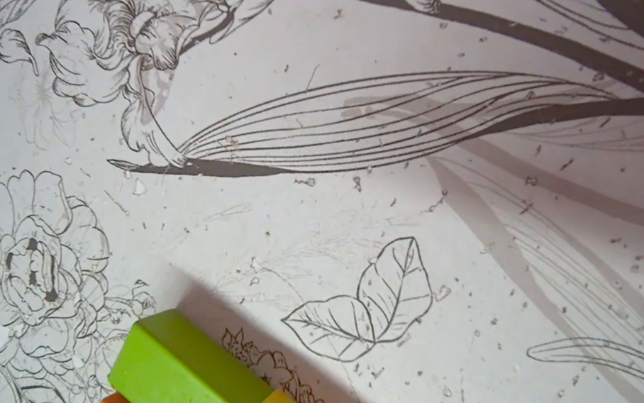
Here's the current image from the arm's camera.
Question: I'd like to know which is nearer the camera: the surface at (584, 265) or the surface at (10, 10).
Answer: The surface at (584, 265).

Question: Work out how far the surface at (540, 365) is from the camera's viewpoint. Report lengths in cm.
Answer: Around 18.2 cm.

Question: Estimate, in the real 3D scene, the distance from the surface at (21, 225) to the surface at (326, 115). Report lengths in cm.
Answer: Around 18.2 cm.

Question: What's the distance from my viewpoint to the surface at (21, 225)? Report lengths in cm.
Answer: Around 25.6 cm.

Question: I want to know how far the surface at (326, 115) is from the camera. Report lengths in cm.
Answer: Around 20.7 cm.

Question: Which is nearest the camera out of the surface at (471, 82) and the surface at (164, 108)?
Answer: The surface at (471, 82).

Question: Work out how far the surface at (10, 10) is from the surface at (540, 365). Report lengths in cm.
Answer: Around 31.1 cm.

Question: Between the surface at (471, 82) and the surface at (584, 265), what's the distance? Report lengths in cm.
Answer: Around 7.5 cm.

